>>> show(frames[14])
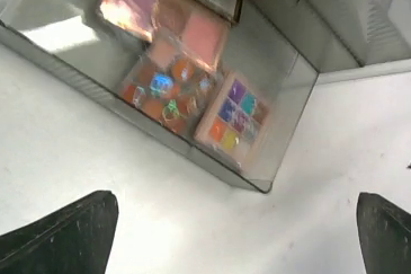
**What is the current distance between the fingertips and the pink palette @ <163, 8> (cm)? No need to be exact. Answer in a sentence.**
I'd put it at 25 cm.

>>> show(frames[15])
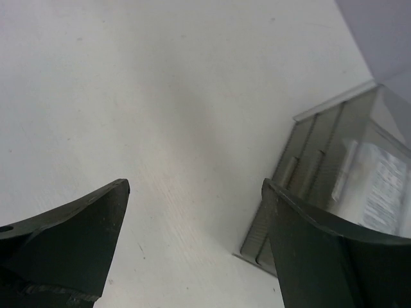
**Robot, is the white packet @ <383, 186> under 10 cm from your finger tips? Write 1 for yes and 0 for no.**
0

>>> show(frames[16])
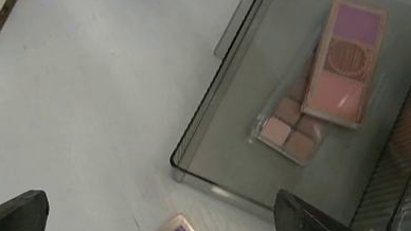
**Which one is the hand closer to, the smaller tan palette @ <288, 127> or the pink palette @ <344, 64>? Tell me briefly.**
The smaller tan palette.

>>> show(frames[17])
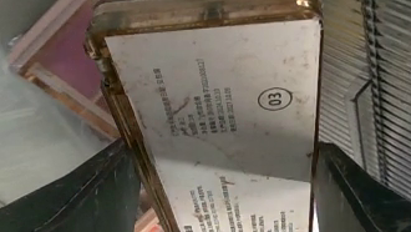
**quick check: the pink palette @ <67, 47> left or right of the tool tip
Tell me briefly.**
Going by the photo, left.

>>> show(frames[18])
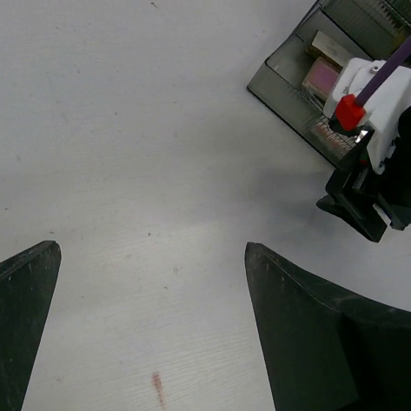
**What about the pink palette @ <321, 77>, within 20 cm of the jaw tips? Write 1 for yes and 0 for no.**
0

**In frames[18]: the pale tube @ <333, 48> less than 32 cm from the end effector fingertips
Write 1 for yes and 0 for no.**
0

